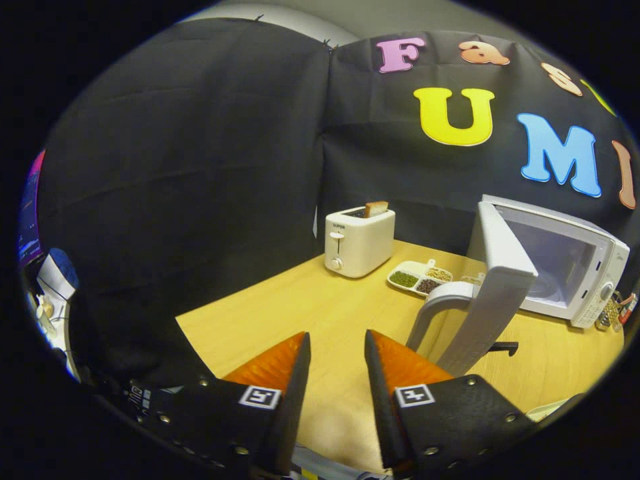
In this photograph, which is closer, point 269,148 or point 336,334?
point 336,334

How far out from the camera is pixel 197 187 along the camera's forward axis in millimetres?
604

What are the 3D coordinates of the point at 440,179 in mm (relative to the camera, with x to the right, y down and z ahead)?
(422, -256, 667)

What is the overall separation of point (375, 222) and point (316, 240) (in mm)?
590

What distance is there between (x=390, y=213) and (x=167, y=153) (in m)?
0.695

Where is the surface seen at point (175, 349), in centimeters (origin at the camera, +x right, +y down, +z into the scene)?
(-58.1, 47.2, 60.8)

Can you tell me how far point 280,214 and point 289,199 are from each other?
0.083 m

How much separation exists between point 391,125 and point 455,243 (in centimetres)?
57.9

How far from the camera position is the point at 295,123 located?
78.2cm

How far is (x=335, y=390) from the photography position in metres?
0.225

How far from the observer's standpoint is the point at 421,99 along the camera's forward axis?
1.991ft

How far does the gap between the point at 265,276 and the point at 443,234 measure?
728 millimetres

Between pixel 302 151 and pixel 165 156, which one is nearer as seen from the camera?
pixel 165 156

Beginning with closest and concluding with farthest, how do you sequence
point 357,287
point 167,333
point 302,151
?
point 357,287 → point 167,333 → point 302,151

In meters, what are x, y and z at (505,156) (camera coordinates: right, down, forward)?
(0.603, -0.334, 0.472)

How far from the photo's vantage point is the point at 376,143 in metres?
0.789

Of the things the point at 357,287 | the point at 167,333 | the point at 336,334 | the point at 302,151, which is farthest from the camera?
the point at 302,151

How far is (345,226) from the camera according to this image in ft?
1.574

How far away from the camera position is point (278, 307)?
16.65 inches

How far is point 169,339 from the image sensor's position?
1.937 ft

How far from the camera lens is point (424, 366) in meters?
0.085

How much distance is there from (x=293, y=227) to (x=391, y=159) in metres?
0.518

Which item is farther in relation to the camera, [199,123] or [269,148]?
[269,148]
